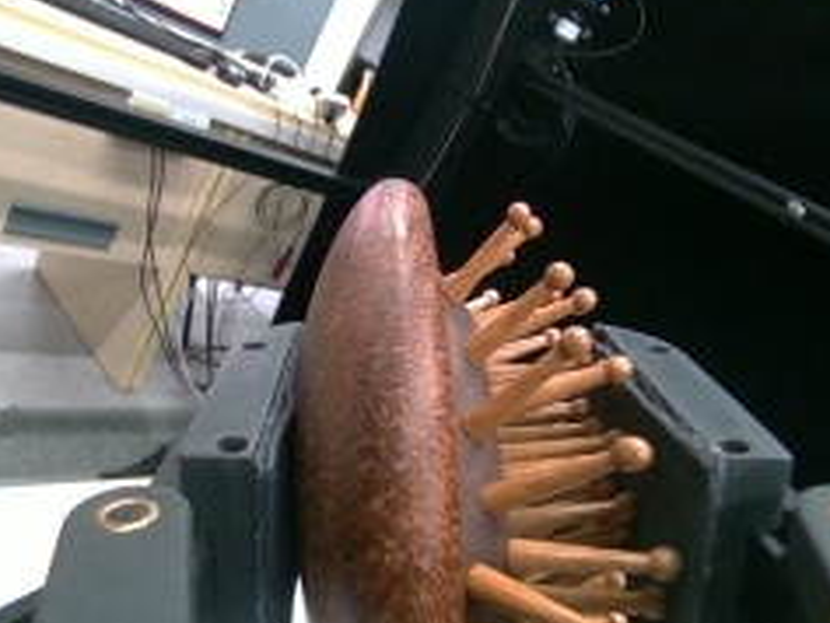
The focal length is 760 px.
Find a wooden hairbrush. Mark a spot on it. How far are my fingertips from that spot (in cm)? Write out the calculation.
Where the fingertips would meet: pixel (442, 386), depth: about 11.2 cm
Wooden hairbrush: pixel (523, 519), depth: about 9.1 cm
Forward = object depth - fingertip depth = 9.1 - 11.2 = -2.1 cm
Right of the fingertips: about 0.8 cm
Down from the fingertips: about 1.5 cm
Straight-line distance = sqrt(forward^2 + right^2 + down^2) = sqrt((-2.1)^2 + 0.8^2 + 1.5^2) = 2.7 cm
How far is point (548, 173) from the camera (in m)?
1.483
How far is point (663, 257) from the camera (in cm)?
130.9
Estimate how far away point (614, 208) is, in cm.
138.2
